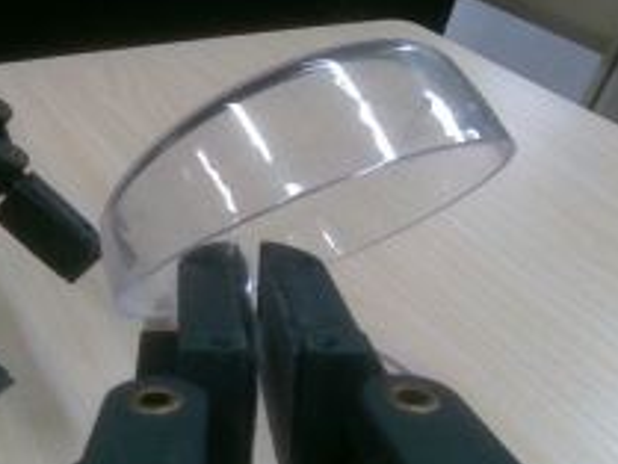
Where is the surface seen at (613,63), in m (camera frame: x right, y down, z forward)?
(0.755, -0.427, 1.817)

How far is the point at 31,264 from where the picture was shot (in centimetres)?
29.7

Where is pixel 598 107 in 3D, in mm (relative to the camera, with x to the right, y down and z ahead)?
(749, -327, 1885)

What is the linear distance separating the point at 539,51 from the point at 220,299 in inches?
80.90

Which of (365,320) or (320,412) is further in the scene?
(365,320)

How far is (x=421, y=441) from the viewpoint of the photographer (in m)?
0.065

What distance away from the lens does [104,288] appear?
0.295 meters

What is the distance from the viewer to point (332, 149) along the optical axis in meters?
0.118

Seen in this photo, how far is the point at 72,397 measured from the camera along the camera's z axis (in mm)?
243

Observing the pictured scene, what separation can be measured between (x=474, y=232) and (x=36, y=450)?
27.5cm

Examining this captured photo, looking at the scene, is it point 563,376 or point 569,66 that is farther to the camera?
point 569,66

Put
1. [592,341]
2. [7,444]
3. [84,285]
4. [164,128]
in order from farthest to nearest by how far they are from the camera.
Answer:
1. [164,128]
2. [592,341]
3. [84,285]
4. [7,444]

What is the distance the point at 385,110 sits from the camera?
0.124 m

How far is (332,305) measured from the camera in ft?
0.287

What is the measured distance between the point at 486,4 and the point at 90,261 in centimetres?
203.8

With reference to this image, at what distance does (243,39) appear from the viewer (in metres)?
0.585

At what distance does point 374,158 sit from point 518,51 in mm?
2049

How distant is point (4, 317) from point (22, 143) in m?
0.155

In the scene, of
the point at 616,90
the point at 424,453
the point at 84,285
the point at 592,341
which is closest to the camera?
the point at 424,453

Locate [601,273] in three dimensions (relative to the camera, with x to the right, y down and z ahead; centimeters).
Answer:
(15.7, 2.3, 38.7)

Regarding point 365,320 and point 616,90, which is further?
point 616,90

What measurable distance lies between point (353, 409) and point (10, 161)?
183mm

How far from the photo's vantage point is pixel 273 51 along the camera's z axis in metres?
0.570
